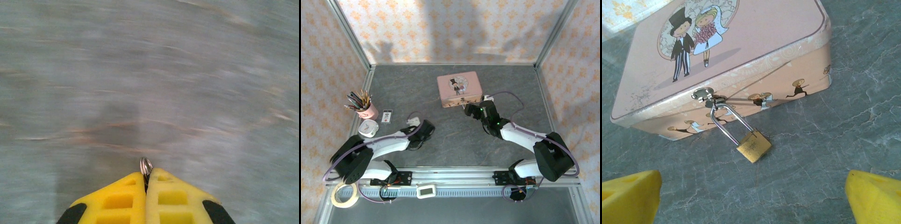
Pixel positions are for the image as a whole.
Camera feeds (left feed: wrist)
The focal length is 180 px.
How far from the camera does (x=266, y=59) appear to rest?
12.3 centimetres

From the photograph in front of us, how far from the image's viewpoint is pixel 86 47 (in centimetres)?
10.1

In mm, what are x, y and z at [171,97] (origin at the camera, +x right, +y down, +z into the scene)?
(14, -9, 108)

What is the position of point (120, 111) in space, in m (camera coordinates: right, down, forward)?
(-0.015, -0.001, 0.102)

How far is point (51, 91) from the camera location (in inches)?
3.80

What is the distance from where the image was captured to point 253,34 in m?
0.12

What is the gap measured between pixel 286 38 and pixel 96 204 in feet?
0.51

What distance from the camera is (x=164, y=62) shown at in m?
0.11

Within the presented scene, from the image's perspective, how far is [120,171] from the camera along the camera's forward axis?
10.0cm

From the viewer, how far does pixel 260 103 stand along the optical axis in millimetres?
119

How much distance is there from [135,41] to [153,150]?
6.4 centimetres

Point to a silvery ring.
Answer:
[146,165]

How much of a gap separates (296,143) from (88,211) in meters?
0.14

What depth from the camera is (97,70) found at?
0.10m

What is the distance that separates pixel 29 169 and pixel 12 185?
0.035 ft

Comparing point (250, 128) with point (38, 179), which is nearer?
point (38, 179)

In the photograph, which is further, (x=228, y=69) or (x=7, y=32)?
(x=228, y=69)
